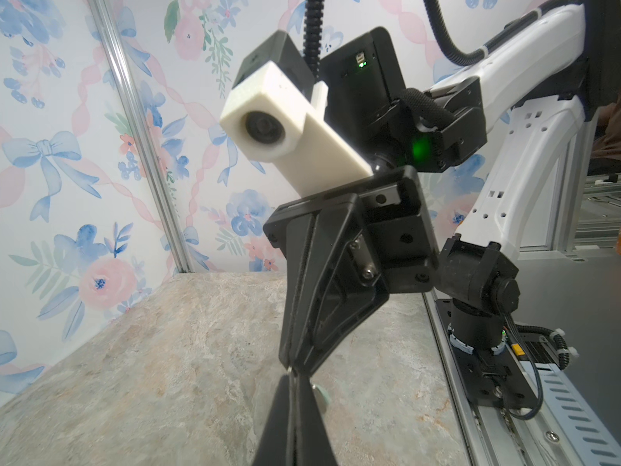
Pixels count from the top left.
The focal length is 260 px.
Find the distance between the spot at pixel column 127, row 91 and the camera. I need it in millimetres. 687
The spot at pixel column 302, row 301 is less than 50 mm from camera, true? no
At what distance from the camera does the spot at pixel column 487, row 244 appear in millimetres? 342
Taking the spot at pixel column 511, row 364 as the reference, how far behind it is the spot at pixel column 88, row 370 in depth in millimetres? 114
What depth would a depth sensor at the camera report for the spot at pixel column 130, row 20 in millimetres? 648
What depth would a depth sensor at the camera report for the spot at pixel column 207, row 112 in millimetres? 683
